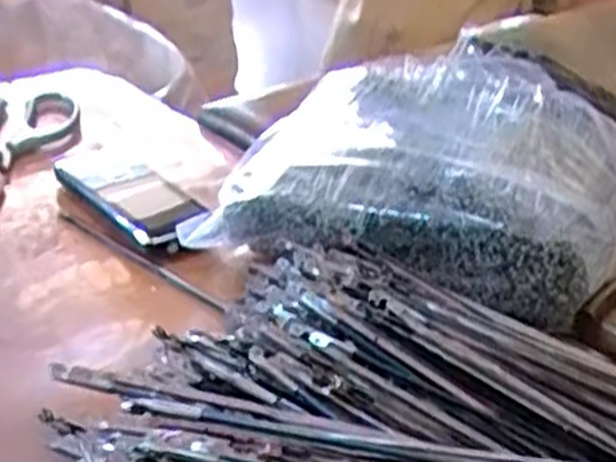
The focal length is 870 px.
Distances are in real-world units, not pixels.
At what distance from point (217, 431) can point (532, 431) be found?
126mm

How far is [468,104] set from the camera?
57.7 centimetres

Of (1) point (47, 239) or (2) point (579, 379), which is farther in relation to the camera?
(1) point (47, 239)

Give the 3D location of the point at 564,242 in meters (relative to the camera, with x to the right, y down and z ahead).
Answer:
(0.133, 0.006, 0.448)

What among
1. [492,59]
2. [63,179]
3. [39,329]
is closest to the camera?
[39,329]

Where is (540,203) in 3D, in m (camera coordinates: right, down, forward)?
(0.122, -0.014, 0.452)

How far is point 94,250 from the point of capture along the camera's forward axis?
53.0 cm

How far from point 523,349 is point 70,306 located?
24.2 centimetres

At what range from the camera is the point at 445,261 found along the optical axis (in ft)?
1.548

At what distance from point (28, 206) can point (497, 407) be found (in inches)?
12.79

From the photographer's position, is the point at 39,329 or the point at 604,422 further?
the point at 39,329

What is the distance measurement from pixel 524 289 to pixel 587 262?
0.116 feet

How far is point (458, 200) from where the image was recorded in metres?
0.461

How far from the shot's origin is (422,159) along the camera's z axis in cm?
48.1

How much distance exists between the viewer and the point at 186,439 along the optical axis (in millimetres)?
320

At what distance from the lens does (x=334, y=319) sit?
1.247ft

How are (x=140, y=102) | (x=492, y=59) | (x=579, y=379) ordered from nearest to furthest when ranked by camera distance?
1. (x=579, y=379)
2. (x=492, y=59)
3. (x=140, y=102)

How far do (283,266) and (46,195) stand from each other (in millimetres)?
202

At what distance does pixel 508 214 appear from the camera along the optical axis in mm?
451

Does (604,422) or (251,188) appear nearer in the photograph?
(604,422)

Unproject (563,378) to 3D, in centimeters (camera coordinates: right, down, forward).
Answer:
(11.0, 6.3, 37.1)

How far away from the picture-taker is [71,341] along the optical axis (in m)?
0.466

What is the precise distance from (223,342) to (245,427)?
88 mm
